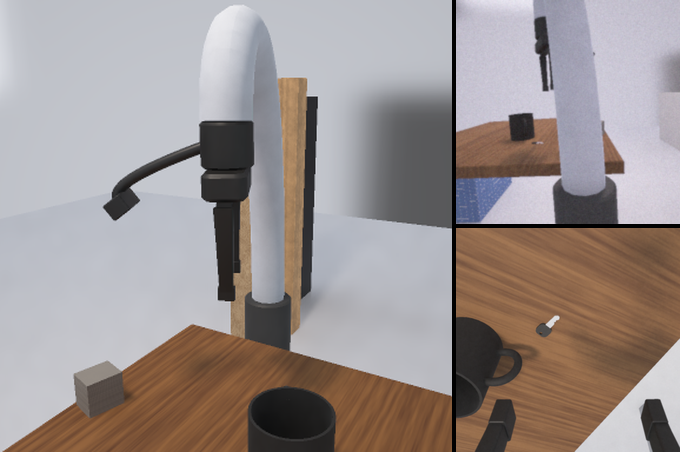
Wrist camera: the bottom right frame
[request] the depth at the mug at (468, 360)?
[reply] Roughly 25.5cm.
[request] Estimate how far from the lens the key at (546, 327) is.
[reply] Roughly 30.5cm.
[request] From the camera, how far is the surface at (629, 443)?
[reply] I'd say 209.2cm.
